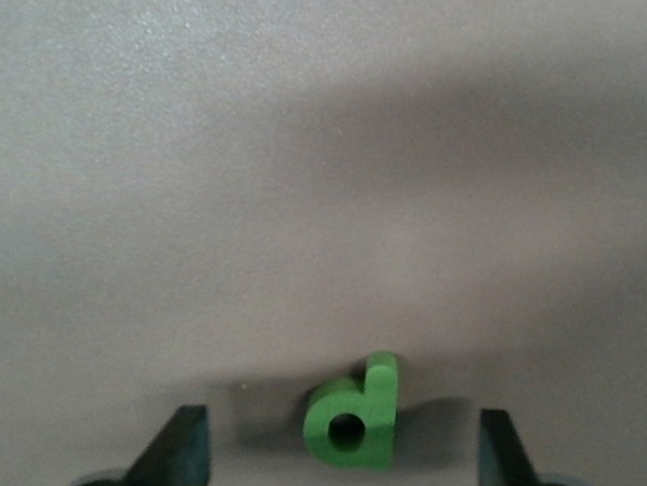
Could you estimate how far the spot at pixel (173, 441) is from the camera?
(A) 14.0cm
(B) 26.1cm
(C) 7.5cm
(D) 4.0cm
A

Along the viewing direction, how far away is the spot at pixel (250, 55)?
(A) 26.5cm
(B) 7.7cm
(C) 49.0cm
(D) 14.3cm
D

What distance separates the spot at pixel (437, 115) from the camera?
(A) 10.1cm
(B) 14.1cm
B

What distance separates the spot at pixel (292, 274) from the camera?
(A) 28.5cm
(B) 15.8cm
B

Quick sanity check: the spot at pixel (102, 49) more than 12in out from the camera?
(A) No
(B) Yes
A

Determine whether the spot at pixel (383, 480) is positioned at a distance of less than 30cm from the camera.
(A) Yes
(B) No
A

